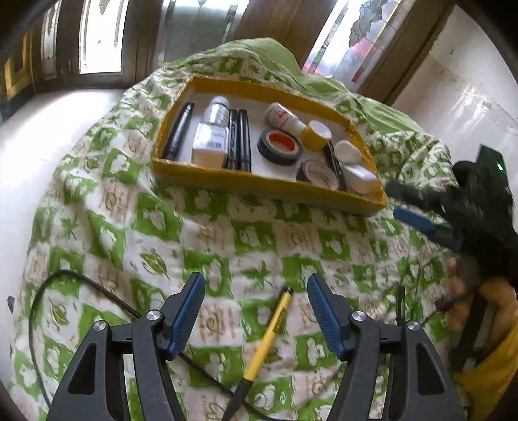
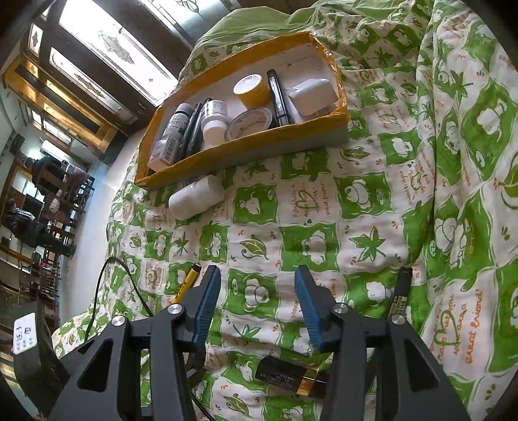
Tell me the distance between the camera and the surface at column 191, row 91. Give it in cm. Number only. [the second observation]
29.5
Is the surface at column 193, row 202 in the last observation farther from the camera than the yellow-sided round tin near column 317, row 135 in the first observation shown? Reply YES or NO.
NO
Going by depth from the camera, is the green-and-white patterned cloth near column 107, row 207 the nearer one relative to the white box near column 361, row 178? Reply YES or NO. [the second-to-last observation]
YES
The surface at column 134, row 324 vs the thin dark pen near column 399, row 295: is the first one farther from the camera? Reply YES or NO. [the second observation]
NO
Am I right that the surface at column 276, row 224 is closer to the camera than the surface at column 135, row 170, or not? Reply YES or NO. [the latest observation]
YES
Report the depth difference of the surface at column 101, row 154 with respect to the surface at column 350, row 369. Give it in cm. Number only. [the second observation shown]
205.3
